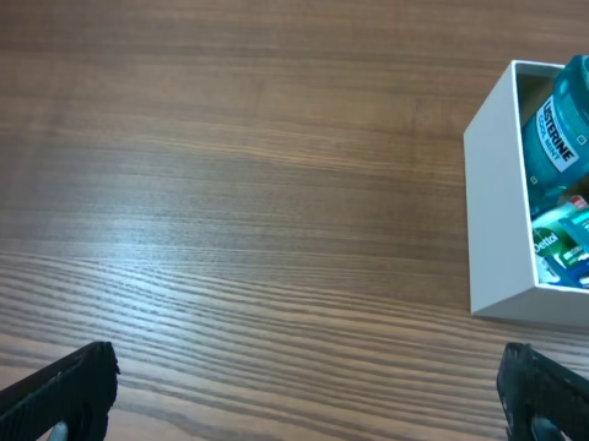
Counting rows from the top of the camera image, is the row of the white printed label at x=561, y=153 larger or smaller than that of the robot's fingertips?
Smaller
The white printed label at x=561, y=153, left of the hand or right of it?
Right
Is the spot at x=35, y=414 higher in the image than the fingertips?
No
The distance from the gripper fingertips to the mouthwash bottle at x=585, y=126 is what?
10.8 in
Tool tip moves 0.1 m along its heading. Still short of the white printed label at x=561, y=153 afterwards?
Yes
